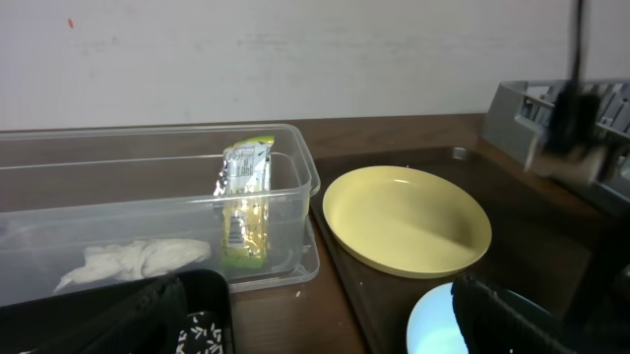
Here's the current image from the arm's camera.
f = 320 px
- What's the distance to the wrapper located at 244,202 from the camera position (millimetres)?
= 242
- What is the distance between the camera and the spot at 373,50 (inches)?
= 22.8
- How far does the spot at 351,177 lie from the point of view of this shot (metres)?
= 0.415
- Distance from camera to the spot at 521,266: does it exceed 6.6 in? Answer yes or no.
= Yes
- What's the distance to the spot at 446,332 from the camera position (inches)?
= 9.7
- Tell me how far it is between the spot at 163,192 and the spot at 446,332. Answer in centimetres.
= 31.5
